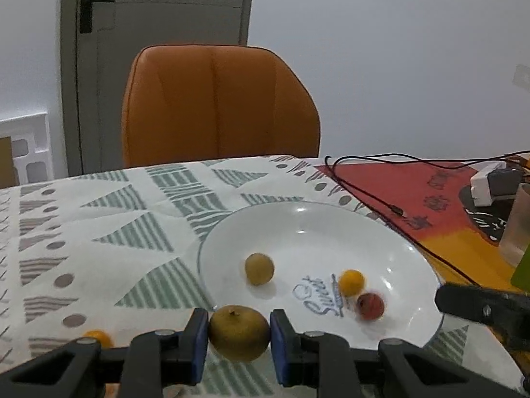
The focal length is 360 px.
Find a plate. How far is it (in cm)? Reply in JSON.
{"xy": [313, 242], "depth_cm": 34.8}
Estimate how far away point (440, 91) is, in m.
0.773
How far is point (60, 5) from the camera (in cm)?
113.4
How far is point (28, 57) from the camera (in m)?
1.193
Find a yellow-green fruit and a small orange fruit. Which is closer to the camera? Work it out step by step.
Yellow-green fruit: at (238, 331), depth: about 12.7 cm
Small orange fruit: at (350, 281), depth: about 29.3 cm
Depths: 12.7 < 29.3
Closer: yellow-green fruit
